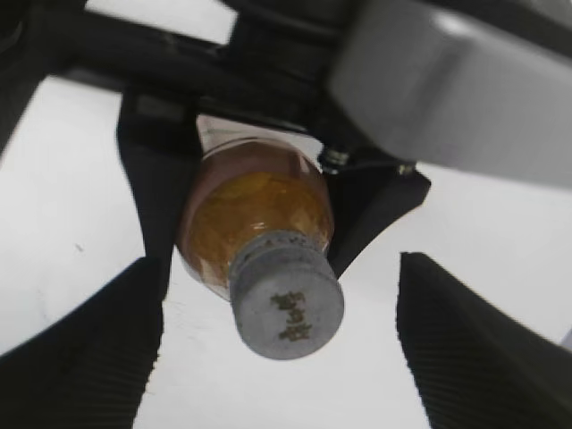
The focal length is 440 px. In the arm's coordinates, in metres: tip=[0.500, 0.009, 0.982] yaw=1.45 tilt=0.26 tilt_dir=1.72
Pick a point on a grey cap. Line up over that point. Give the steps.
Grey cap: at (287, 297)
Where the gripper would land: (283, 289)
Error right in the picture: about -0.001 m
Error up in the picture: about 0.004 m
Picture right, in the arm's axes = (cos(yaw), sin(yaw)) = (cos(1.45), sin(1.45)) = (0.121, 0.993)
Picture up, in the arm's axes = (-sin(yaw), cos(yaw)) = (-0.993, 0.121)
Move = error right * picture right + error up * picture up = -0.001 * (0.121, 0.993) + 0.004 * (-0.993, 0.121) = (-0.004, -0.001) m
Goal = tip + move = (0.500, 0.009) + (-0.004, -0.001) = (0.496, 0.008) m
Length of the move = sqrt((-0.004)^2 + (-0.001)^2) = 0.004 m
Lined up to begin with (within 0.02 m)? 0.004 < 0.02, so yes
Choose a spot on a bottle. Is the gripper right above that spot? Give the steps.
Bottle: at (256, 230)
Where the gripper would land: (283, 289)
Error right in the picture: about -0.003 m
Error up in the picture: about 0.010 m
Picture right, in the arm's axes = (cos(yaw), sin(yaw)) = (cos(1.45), sin(1.45)) = (0.121, 0.993)
Picture up, in the arm's axes = (-sin(yaw), cos(yaw)) = (-0.993, 0.121)
Move = error right * picture right + error up * picture up = -0.003 * (0.121, 0.993) + 0.010 * (-0.993, 0.121) = (-0.010, -0.002) m
Goal = tip + move = (0.500, 0.009) + (-0.010, -0.002) = (0.490, 0.007) m
Length of the move = sqrt((-0.010)^2 + (-0.002)^2) = 0.010 m
Lined up (within 0.02 m)? 0.010 < 0.02, so yes
